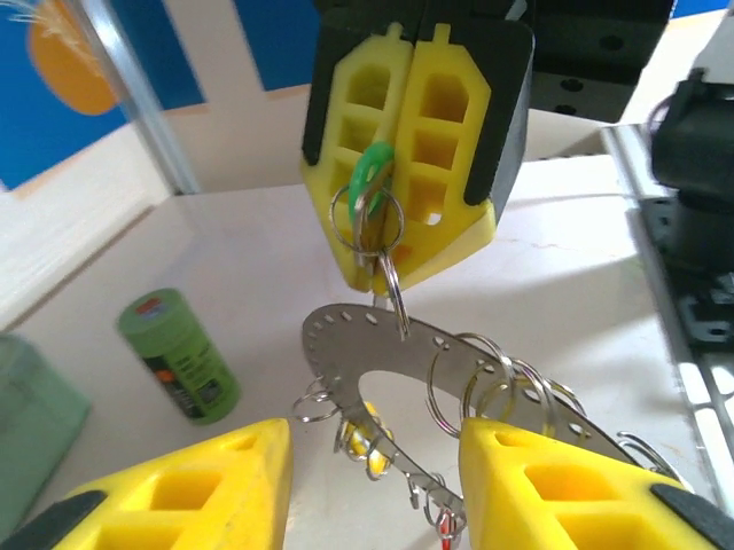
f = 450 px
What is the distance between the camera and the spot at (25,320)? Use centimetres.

Maybe 58.1 centimetres.

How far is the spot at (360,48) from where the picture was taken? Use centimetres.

Roughly 10.8 centimetres.

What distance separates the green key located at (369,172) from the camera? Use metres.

I'd estimate 0.104 metres.

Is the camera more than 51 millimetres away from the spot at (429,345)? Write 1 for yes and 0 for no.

1

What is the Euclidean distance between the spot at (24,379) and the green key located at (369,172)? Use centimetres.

About 38.2 centimetres, straight-line.

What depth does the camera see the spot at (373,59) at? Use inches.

Approximately 4.2 inches.

